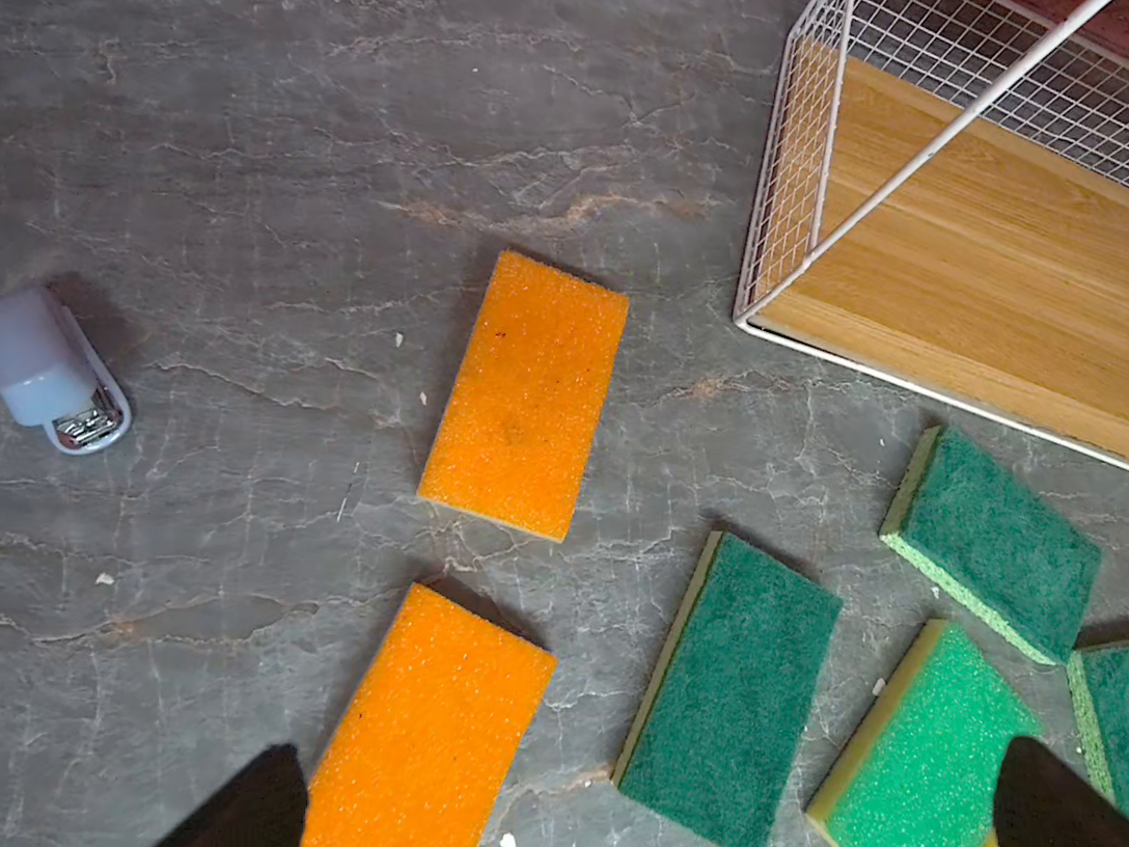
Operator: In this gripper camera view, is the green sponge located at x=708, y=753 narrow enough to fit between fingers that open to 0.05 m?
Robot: no
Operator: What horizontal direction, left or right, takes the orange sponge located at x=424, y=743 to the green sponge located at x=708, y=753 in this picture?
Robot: right
